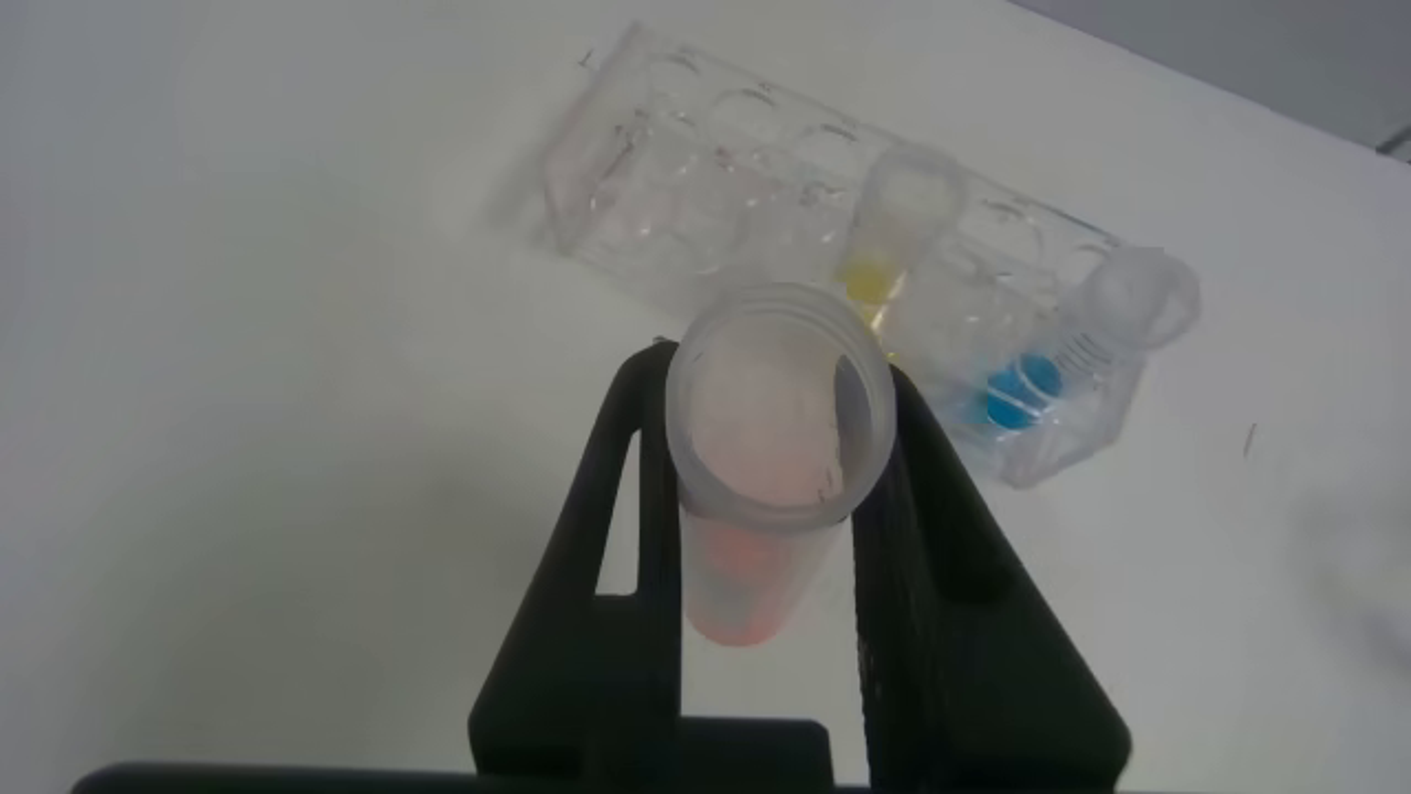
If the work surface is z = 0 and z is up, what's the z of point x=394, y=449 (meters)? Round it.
Its height is 0.00 m.

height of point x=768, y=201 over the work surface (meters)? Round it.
It's 0.02 m up.

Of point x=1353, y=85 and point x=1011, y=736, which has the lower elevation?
It's point x=1353, y=85.

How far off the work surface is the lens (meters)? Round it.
The camera is at 0.31 m.

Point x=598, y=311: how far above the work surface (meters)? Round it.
It's 0.00 m up.

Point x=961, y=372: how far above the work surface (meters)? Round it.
Its height is 0.02 m.

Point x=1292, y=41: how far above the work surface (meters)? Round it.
Its height is 0.03 m.

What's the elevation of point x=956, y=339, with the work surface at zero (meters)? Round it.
It's 0.03 m up.

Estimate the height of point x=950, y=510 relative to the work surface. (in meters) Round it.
Its height is 0.22 m.

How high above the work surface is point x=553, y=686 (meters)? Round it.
It's 0.23 m up.

